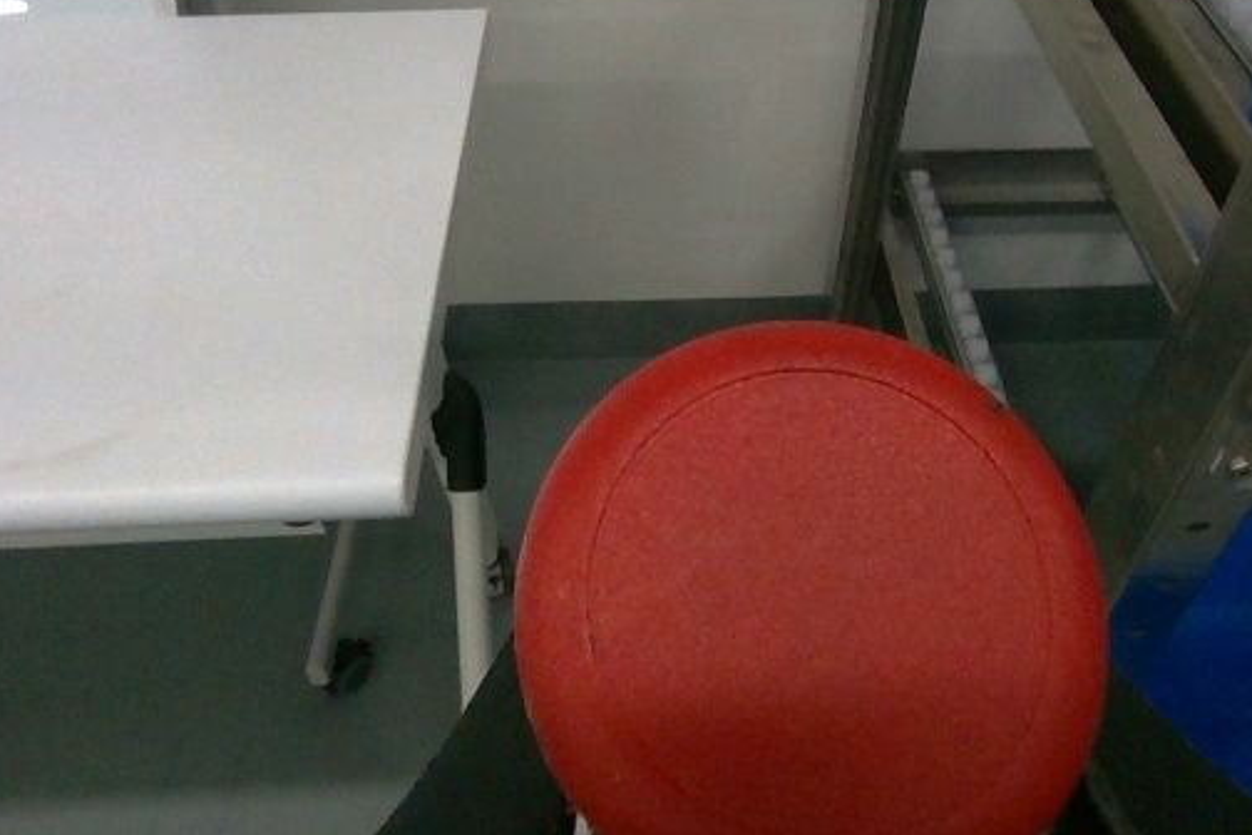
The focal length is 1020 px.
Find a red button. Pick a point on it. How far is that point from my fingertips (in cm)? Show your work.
Where the fingertips would meet: pixel (769, 541), depth ≈ 10.0 cm
Red button: pixel (813, 647), depth ≈ 6.1 cm
Ahead = object depth - fingertip depth = 6.1 - 10.0 = -3.9 cm
Right of the fingertips ≈ -0.1 cm
Down from the fingertips ≈ -0.2 cm
Distance = sqrt(ahead^2 + right^2 + down^2) = sqrt((-3.9)^2 + (-0.1)^2 + (-0.2)^2) = 3.9 cm
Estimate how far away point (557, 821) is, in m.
0.064
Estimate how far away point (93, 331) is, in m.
0.518
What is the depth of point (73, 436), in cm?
46.6
